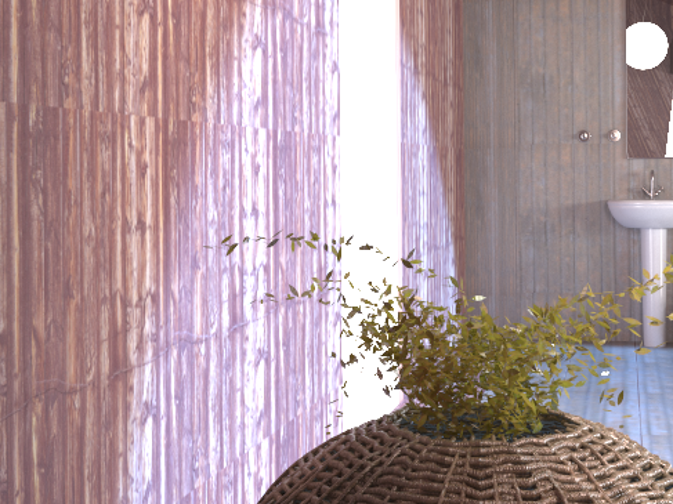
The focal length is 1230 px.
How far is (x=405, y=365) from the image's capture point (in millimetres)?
1821

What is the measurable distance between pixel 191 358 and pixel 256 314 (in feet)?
1.87

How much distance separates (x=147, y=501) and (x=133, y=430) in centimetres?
21

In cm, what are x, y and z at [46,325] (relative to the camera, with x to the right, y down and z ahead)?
(-59, 15, 254)

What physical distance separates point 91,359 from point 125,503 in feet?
1.32

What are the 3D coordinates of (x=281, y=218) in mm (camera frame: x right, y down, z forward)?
(-186, -113, 4150)

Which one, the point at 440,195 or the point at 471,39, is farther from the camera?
the point at 471,39

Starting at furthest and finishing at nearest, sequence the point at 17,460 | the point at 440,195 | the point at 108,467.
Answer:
1. the point at 440,195
2. the point at 108,467
3. the point at 17,460

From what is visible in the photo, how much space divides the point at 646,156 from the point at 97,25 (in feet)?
19.2

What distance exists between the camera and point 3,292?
7.77 ft

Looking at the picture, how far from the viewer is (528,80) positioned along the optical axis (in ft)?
26.8

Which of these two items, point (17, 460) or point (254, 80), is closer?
point (17, 460)

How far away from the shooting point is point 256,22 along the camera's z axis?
12.7 ft

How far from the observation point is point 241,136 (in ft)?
12.3

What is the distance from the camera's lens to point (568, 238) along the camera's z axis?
8.18 m

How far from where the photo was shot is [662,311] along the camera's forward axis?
7.84m

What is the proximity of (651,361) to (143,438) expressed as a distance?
4869mm

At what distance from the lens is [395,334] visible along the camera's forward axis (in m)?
2.02

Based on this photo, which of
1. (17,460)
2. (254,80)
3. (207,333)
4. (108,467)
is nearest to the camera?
(17,460)

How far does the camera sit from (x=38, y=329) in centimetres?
251

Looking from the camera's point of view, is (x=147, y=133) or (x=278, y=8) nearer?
(x=147, y=133)

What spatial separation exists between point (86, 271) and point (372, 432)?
1.05 meters

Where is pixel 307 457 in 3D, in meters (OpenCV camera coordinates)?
(-0.05, 0.33, 2.02)
